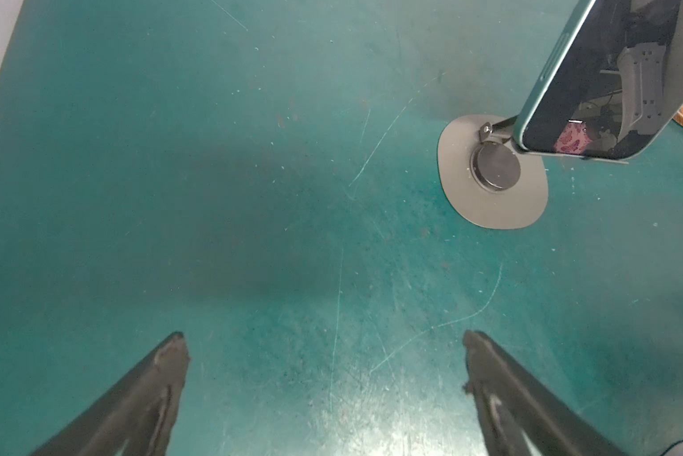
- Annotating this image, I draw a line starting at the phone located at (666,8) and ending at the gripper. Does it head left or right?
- left
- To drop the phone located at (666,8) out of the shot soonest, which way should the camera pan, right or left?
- left
